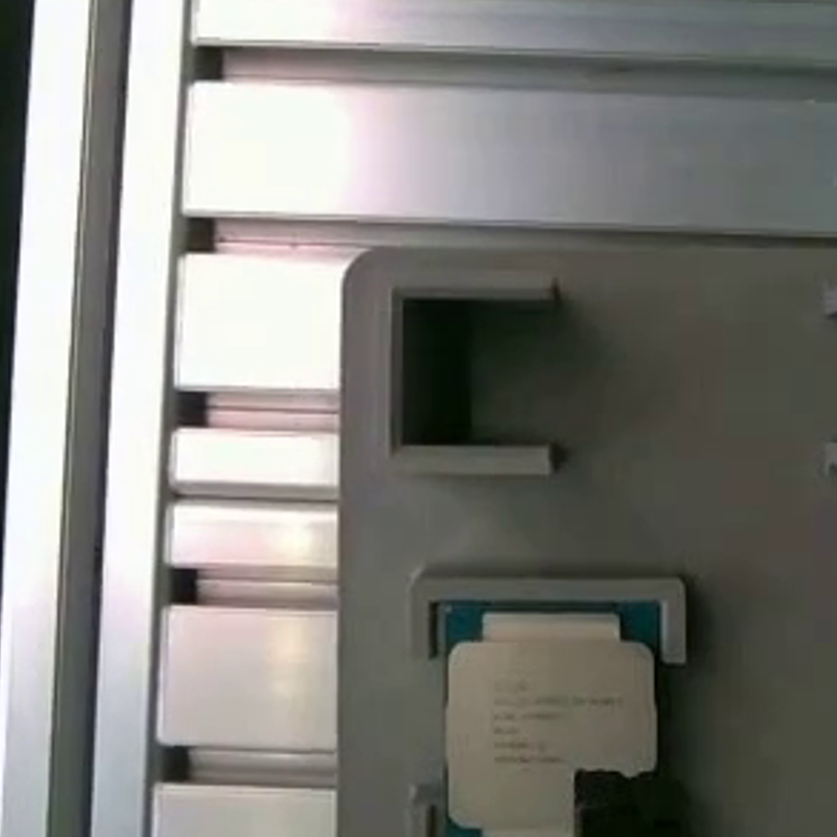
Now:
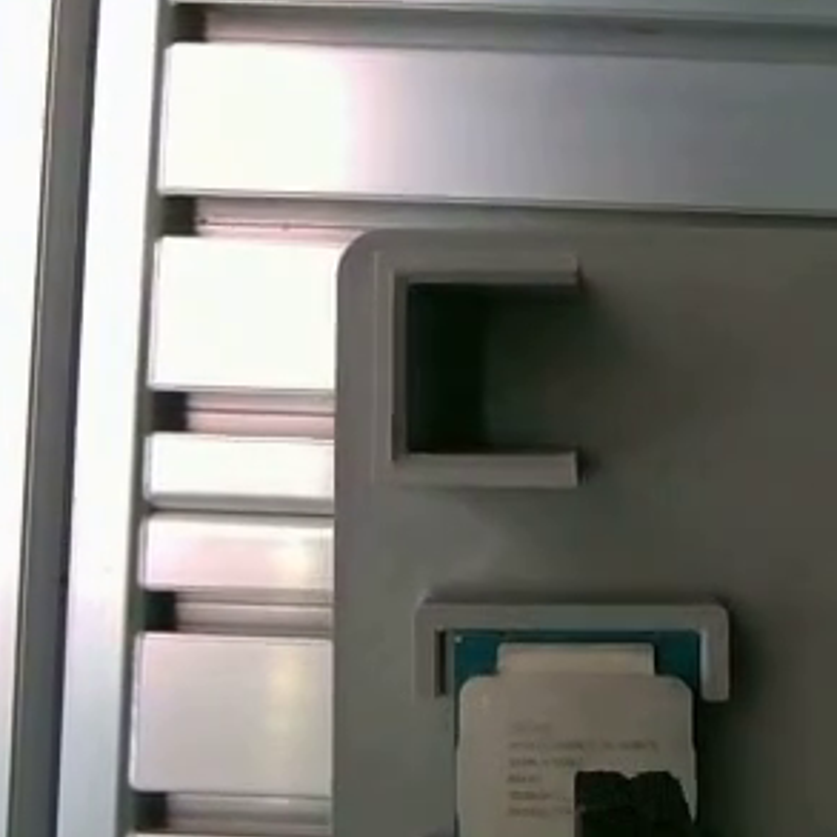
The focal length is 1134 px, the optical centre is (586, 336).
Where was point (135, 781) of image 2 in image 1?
[162, 736]
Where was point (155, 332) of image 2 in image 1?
[180, 339]
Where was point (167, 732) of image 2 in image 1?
[190, 693]
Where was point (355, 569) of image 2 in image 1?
[357, 549]
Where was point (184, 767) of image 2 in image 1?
[205, 723]
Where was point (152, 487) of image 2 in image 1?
[177, 476]
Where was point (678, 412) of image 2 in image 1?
[643, 410]
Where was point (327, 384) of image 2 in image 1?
[332, 385]
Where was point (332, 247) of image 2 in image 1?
[337, 263]
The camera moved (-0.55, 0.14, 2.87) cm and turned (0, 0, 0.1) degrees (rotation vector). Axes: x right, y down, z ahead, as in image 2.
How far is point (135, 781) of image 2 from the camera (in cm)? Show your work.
Match in image 1: (162, 736)
Lens distortion: small
Without the rotation = (162, 736) rotated by (0, 0, -0.1) degrees = (163, 737)
Shift in y = 737 - 781 = -44 px
Pixels from centre = 737 - 336 = 401 px
Depth = (focal length * move down - pixels from centre * move ahead) / shift = (1134 * 0.14 - 401 * 2.87) / (-44) = (158.76 - 1150.87) / (-44) = -992.11 / (-44) = 22.5 cm
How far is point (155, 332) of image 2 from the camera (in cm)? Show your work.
Match in image 1: (180, 339)
Lens distortion: small
Without the rotation = (180, 339) rotated by (0, 0, -0.1) degrees = (180, 340)
Shift in x = 180 - 155 = 25 px
Pixels from centre = 180 - 586 = -406 px
Depth = (focal length * move right - pixels from centre * move ahead) / shift = (1134 * (-0.55) - (-406) * 2.87) / 25 = (-623.7 - (-1165.22)) / 25 = 541.52 / 25 = 21.7 cm
